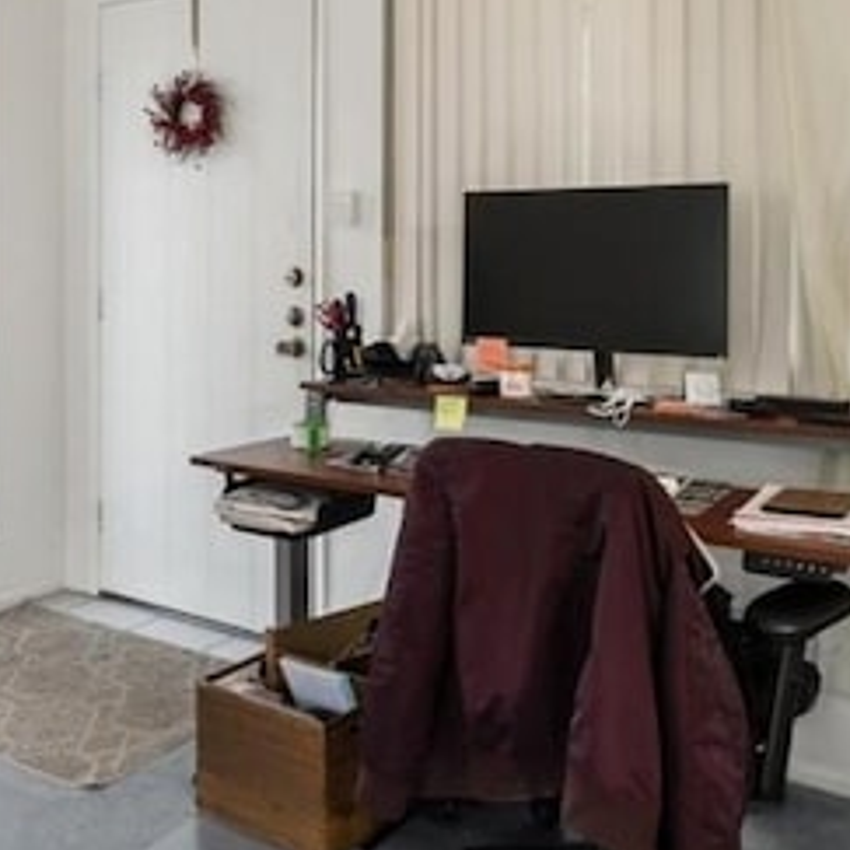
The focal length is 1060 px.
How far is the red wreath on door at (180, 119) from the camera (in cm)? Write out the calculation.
Edge pixels: (186, 70), (186, 159)
True span ≈ 31.8 cm
Span in the image = 159 - 70 = 89 px
Depth = focal length · true span / span in the image = 1060 · 31.8 / 89 = 378.7 cm
